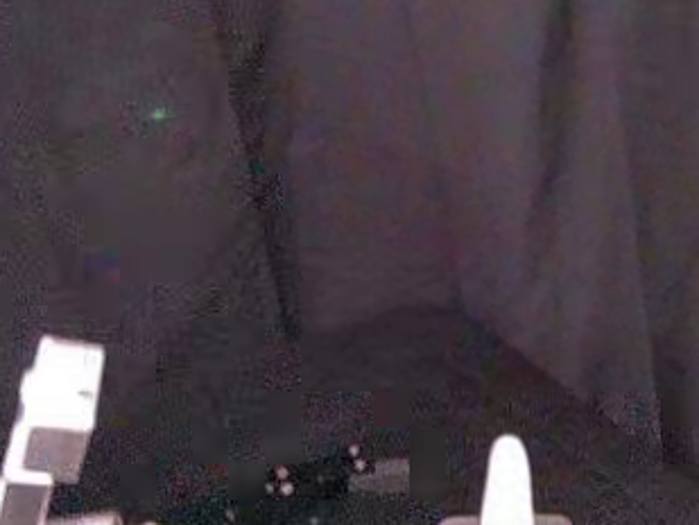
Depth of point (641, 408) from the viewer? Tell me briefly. The distance from the camera to point (641, 408) is 0.99m.
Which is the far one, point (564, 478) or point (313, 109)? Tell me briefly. Checking point (564, 478) against point (313, 109), the farther from the camera turns out to be point (313, 109).
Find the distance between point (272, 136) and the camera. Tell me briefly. The range from the camera to point (272, 136) is 0.85m.
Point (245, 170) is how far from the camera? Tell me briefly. Point (245, 170) lies at roughly 0.85m from the camera.
